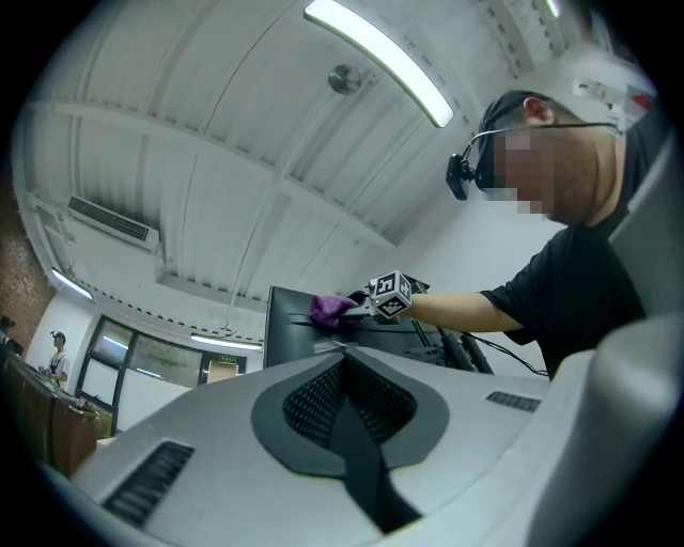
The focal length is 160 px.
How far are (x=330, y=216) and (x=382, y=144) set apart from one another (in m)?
0.83

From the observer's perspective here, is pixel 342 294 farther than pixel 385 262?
Yes

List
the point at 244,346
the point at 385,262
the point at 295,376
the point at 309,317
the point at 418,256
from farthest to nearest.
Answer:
the point at 244,346, the point at 385,262, the point at 418,256, the point at 309,317, the point at 295,376

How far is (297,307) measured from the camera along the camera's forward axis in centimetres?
41.3

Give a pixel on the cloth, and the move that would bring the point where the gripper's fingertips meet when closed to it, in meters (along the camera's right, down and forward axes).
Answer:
(329, 309), offset (-0.042, 0.038, 0.281)

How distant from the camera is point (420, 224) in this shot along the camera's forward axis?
1688 mm

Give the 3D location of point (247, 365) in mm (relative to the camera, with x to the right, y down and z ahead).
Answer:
(-2090, 2045, 2914)

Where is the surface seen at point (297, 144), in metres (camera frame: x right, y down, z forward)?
(-0.331, -0.921, 0.962)

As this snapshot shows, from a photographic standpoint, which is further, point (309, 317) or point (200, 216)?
point (200, 216)

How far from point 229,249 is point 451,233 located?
2.35m

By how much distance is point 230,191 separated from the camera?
1197 millimetres

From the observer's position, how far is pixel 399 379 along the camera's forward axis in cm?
6.1

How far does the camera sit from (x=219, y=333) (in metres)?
2.44

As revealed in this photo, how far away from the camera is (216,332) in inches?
95.55

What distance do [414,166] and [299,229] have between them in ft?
4.50

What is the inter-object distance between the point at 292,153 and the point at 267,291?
1.79m

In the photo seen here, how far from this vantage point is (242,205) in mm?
1320

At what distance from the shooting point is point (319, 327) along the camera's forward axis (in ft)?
1.27
